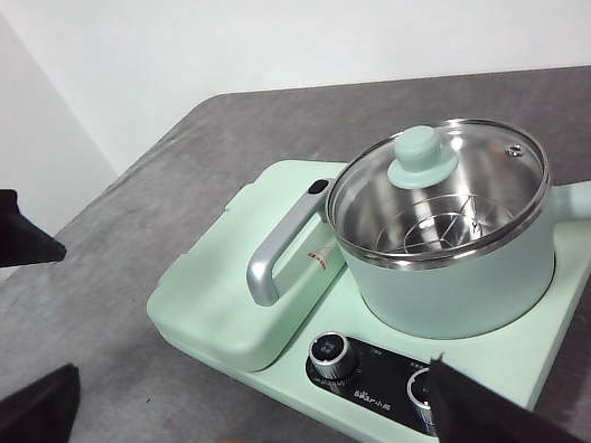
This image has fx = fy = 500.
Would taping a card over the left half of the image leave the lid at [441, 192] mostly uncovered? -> yes
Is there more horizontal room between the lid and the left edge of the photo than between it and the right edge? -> yes
